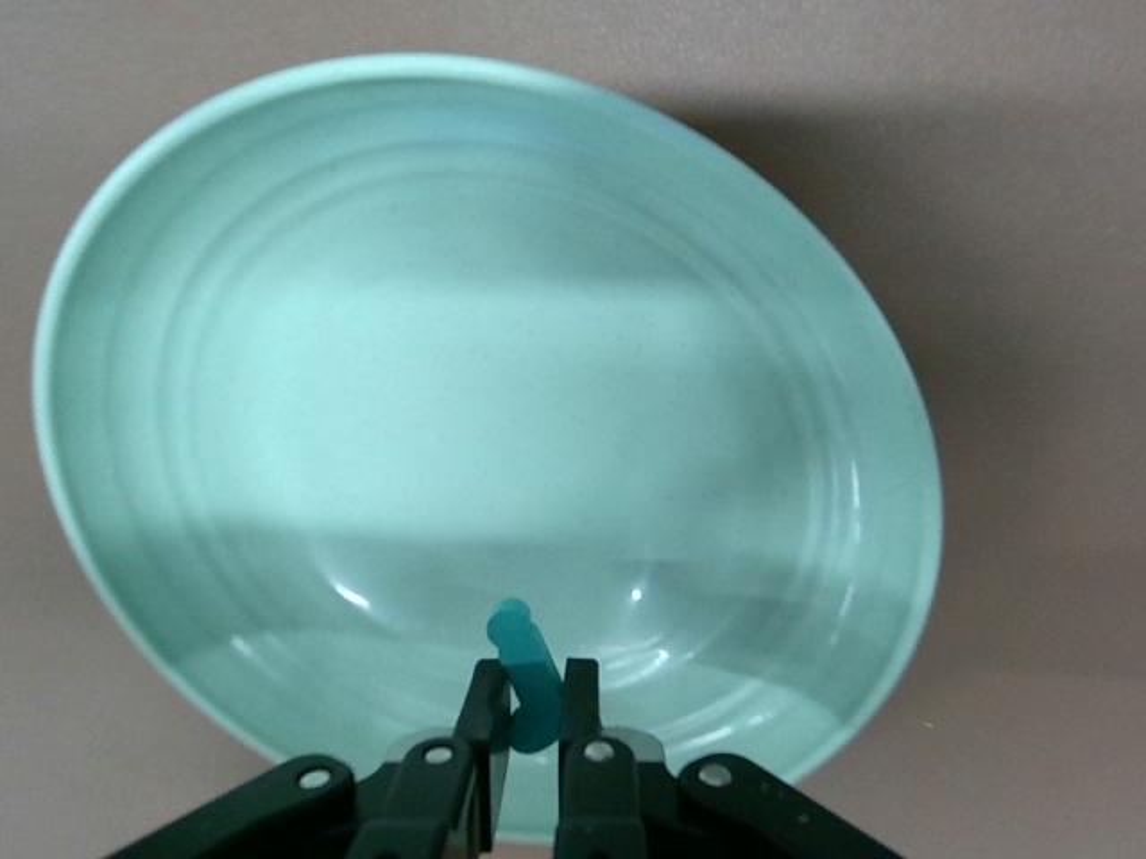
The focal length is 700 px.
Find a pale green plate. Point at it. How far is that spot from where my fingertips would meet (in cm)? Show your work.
Where the fingertips would meet: pixel (535, 699), depth ~ 16.4 cm
Pale green plate: pixel (482, 339), depth ~ 15.4 cm
Forward = object depth - fingertip depth = 15.4 - 16.4 = -1.0 cm
Right of the fingertips ~ -1.1 cm
Down from the fingertips ~ -8.4 cm
Total distance = sqrt(forward**2 + right**2 + down**2) = sqrt((-1.0)**2 + (-1.1)**2 + (-8.4)**2) = 8.5 cm
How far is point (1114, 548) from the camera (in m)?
0.16
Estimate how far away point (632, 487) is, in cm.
16.5
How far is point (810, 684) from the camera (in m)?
0.17
